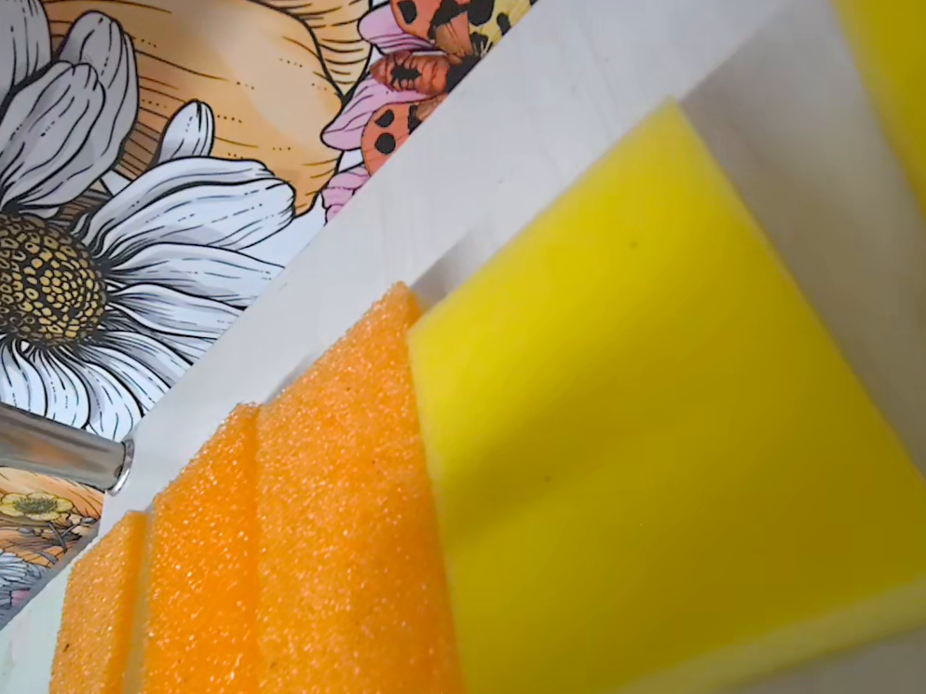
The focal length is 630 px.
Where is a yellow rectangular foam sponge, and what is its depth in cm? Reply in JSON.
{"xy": [694, 523], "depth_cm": 8.9}
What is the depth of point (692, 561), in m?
0.088
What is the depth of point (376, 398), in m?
0.161
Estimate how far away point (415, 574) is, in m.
0.132
